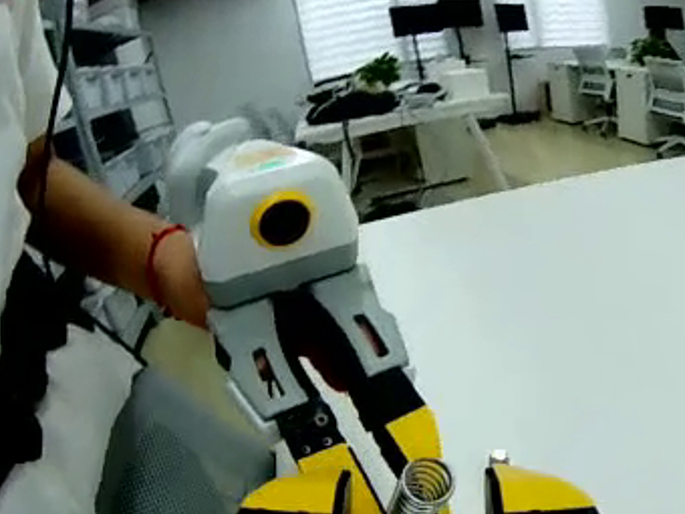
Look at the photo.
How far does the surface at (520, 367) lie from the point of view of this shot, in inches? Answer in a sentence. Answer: The surface at (520, 367) sits 16.4 in from the camera.
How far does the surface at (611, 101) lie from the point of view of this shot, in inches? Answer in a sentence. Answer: The surface at (611, 101) sits 133.3 in from the camera.
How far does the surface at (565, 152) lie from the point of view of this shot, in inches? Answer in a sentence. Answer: The surface at (565, 152) sits 130.0 in from the camera.
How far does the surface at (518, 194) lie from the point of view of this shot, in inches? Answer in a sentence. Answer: The surface at (518, 194) sits 32.7 in from the camera.
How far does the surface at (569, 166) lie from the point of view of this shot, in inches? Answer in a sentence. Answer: The surface at (569, 166) sits 117.7 in from the camera.
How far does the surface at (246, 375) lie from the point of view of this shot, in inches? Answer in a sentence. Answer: The surface at (246, 375) sits 6.9 in from the camera.
